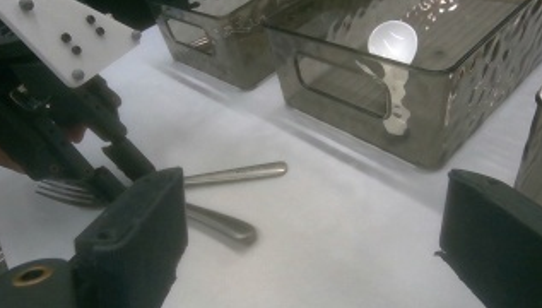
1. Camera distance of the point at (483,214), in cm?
The point at (483,214) sits 8 cm from the camera.
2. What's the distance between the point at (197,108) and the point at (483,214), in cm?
A straight line from the point at (197,108) to the point at (483,214) would be 31 cm long.
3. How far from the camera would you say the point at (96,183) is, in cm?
The point at (96,183) lies at roughly 26 cm from the camera.
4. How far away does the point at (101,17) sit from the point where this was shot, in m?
From where the picture was taken, the point at (101,17) is about 0.21 m away.
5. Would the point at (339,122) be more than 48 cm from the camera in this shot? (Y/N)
N.
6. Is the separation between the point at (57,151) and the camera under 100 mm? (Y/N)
N.
